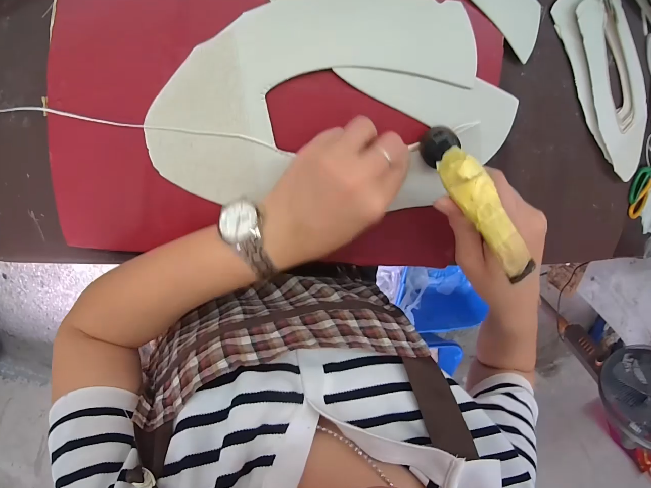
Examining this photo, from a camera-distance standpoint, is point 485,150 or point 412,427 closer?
point 412,427

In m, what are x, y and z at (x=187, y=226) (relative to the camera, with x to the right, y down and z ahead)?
(-0.117, -0.016, 0.249)

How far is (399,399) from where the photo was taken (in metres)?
0.203

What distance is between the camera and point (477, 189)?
173 millimetres

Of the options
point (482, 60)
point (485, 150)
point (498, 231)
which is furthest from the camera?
point (485, 150)

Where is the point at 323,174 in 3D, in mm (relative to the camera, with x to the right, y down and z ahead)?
(-1, -44, 194)

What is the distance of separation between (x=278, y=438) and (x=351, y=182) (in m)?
0.168

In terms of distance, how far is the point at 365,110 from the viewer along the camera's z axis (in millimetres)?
227

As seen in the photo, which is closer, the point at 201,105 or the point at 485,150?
the point at 201,105

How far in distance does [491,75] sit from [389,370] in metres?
0.269

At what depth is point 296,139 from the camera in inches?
9.08

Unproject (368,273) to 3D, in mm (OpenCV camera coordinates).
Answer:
(71, 48, 512)

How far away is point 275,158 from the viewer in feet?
0.763

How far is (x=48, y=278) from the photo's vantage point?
0.912 m

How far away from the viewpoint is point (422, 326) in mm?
1441

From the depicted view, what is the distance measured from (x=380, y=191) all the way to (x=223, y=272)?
0.400 ft

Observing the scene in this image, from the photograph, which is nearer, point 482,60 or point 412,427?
point 412,427

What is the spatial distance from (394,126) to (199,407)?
249mm

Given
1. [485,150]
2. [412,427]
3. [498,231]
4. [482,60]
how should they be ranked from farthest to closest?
[485,150], [482,60], [412,427], [498,231]

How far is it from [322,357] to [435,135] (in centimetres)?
19.5

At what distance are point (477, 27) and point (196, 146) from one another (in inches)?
10.31

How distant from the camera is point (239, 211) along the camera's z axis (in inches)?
8.42

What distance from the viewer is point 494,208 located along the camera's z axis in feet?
0.543
